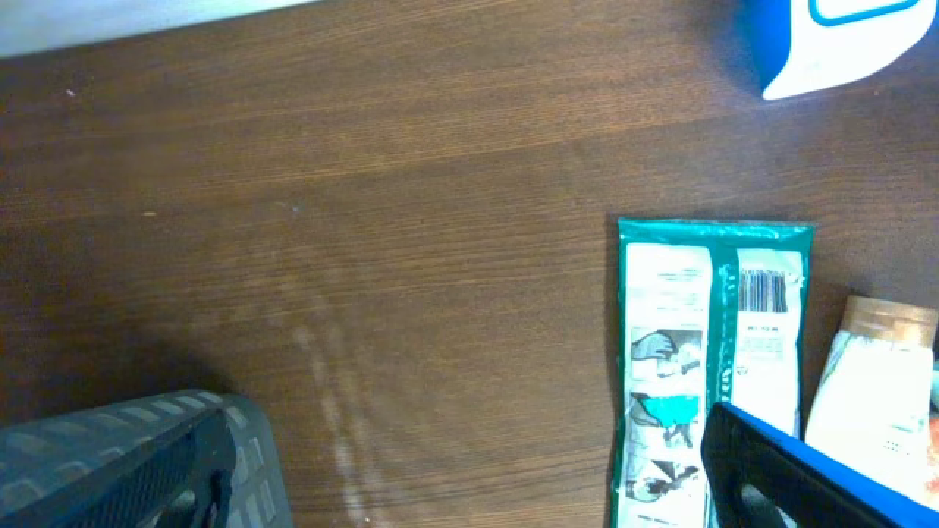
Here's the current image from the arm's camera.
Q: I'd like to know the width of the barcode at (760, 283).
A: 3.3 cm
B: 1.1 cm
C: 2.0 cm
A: A
